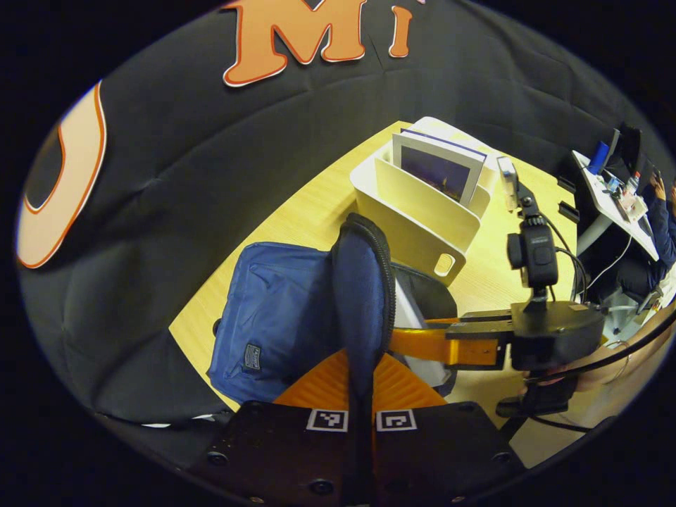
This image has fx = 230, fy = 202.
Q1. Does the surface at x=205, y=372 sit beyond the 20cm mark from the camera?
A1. Yes

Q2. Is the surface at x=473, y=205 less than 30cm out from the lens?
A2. No

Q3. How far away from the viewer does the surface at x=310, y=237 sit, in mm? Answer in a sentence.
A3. In this image, the depth of the surface at x=310, y=237 is roughly 493mm.

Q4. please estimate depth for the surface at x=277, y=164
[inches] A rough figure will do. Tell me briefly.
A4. The depth of the surface at x=277, y=164 is 17in.

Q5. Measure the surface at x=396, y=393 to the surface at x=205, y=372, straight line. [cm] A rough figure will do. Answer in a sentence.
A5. The 3D distance between the surface at x=396, y=393 and the surface at x=205, y=372 comes to 51cm.

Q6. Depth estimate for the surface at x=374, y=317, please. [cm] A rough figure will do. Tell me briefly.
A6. The depth of the surface at x=374, y=317 is 12cm.

